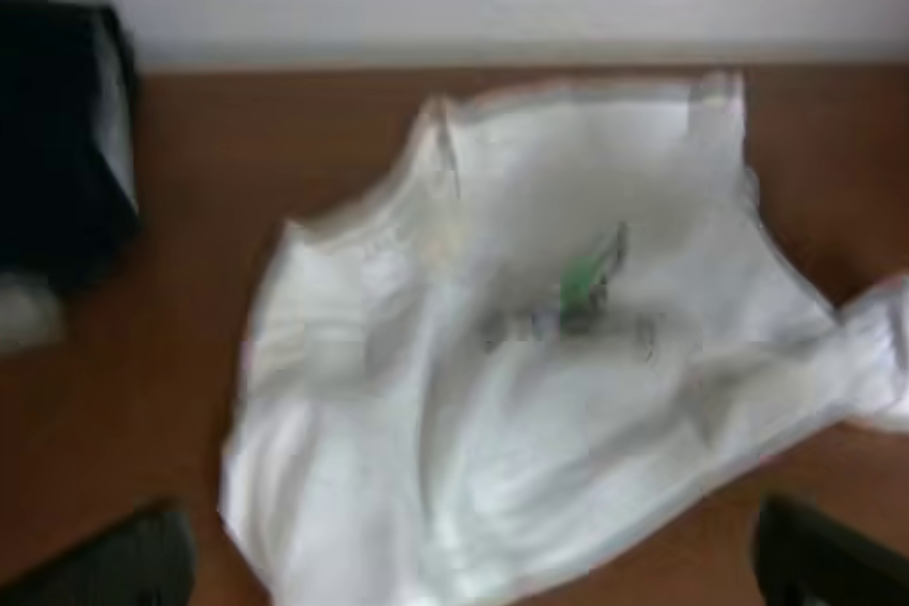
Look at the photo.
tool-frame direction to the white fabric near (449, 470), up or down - Down.
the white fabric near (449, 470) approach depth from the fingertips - 18 cm.
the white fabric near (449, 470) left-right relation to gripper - Left.
